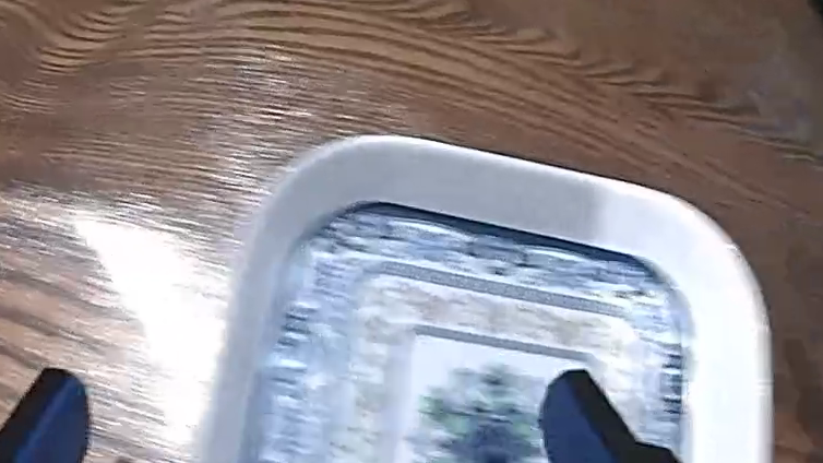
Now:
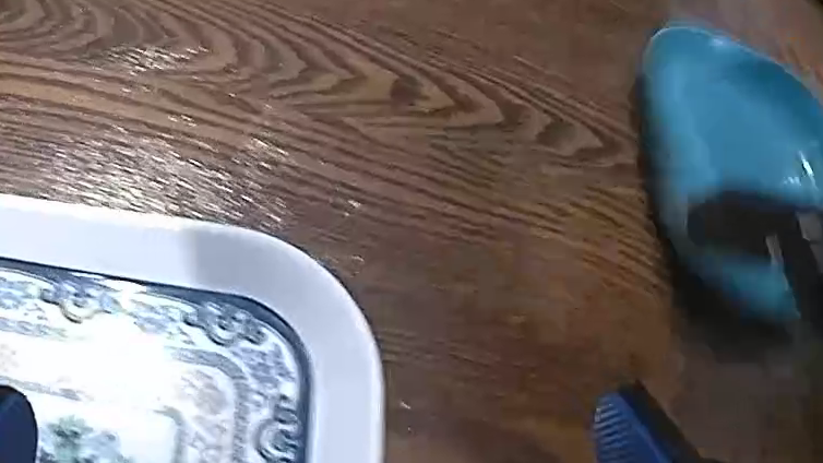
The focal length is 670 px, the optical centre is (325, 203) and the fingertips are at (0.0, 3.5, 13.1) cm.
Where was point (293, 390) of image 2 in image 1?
[676, 338]
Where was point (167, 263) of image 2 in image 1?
[581, 223]
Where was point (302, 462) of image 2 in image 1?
[686, 402]
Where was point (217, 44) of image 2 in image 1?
[557, 29]
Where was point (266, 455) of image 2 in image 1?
[662, 398]
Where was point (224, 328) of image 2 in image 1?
[622, 283]
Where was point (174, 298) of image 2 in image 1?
[580, 255]
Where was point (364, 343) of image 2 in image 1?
[750, 296]
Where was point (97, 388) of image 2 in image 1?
[520, 337]
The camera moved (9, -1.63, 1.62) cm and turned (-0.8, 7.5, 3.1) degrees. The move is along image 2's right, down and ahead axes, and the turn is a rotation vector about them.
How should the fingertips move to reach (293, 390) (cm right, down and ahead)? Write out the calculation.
Same point in image 1: (676, 338)
Lens distortion: too large to triangulate
Estimated depth ≈ 17.3 cm
Right of the camera ≈ -0.9 cm
Down from the camera ≈ 5.0 cm
Offset = (right, down, depth) − fingertips = (-0.9, 5.0, 17.3) − (0.0, 3.5, 13.1) = (-0.9, 1.5, 4.2) cm
Between the fingers? no
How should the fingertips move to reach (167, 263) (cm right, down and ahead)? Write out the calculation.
Same point in image 1: (581, 223)
Lens distortion: small
Without the rotation = (581, 223) rotated by (0.8, -7.5, -3.1) degrees = (485, 202)
Disparity in x = 485 − 167 = 318 px
Pixels from centre = 485 − 325 = 160 px
Depth = (focal length × move right − pixels from centre × move ahead) ÷ disparity = (670 × 9 − 160 × 1.62) ÷ 318 = (6030 − 259.2) ÷ 318 = 5770.8 ÷ 318 = 18.1 cm
Right of the camera ≈ -4.4 cm
Down from the camera ≈ 1.7 cm
Offset = (right, down, depth) − fingertips = (-4.4, 1.7, 18.1) − (0.0, 3.5, 13.1) = (-4.4, -1.8, 5.0) cm
Between the fingers? no
